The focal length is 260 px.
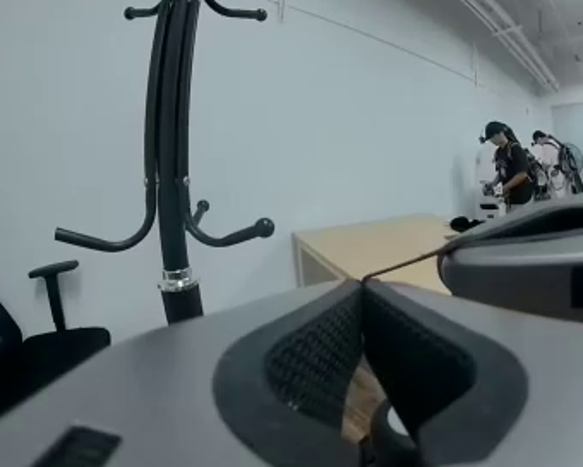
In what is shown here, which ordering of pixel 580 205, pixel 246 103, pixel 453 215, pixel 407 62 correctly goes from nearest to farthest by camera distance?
pixel 580 205 < pixel 246 103 < pixel 407 62 < pixel 453 215

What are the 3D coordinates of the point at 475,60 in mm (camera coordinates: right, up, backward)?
(2265, 2062, -2185)

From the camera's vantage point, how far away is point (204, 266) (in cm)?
133.8

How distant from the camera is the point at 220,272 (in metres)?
1.38

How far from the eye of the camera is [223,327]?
8.3cm

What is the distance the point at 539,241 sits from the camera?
0.264 ft

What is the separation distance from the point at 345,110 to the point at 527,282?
1680 millimetres

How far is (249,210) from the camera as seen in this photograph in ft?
4.55

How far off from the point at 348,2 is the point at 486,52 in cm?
262.1

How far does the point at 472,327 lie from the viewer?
0.219 ft

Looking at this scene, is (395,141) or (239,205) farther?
(395,141)

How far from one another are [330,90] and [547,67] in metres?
4.77

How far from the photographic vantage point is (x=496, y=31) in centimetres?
179.2

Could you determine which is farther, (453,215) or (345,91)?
(453,215)

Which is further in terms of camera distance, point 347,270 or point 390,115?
point 390,115

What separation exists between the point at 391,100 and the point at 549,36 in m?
4.54

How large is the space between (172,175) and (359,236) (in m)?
1.20

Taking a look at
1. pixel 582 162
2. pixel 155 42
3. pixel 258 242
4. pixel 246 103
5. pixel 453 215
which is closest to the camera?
pixel 155 42

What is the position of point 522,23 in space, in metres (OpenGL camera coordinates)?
(3.631, 3.186, -2.139)

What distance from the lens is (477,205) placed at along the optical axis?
2.49 metres

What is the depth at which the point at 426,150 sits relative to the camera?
196.1 cm

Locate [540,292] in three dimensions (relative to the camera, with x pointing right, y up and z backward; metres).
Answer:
(0.093, -0.031, -0.075)

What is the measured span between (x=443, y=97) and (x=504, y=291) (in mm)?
2687
